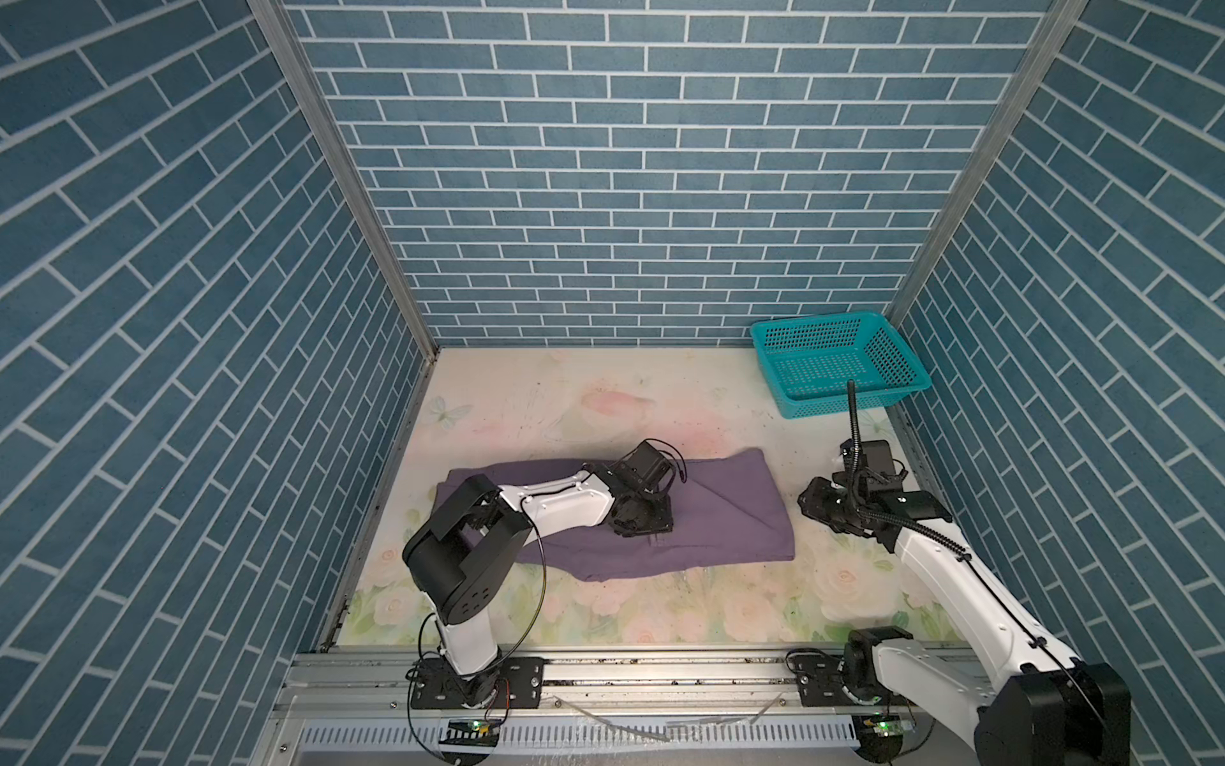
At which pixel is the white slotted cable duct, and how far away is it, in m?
(681, 733), 0.715 m
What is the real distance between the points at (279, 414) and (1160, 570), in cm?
124.9
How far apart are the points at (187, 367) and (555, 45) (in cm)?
69.9
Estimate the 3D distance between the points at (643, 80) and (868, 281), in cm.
68.4
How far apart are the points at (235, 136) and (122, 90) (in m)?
0.161
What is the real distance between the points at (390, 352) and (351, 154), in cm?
42.0
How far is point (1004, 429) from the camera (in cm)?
84.6
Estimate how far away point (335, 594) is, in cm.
88.4
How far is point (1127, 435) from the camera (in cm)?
63.5
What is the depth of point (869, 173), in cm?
92.2
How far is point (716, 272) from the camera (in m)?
1.094
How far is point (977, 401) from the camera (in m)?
0.914
